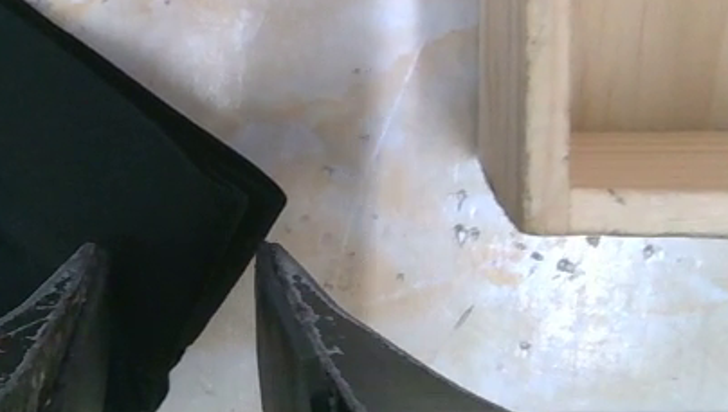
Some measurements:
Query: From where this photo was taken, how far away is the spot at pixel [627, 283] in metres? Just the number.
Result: 0.166
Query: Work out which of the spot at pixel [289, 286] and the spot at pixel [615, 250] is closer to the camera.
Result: spot at pixel [289, 286]
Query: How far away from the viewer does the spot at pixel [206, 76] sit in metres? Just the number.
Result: 0.159
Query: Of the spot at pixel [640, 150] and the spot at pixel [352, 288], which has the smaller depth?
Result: spot at pixel [640, 150]
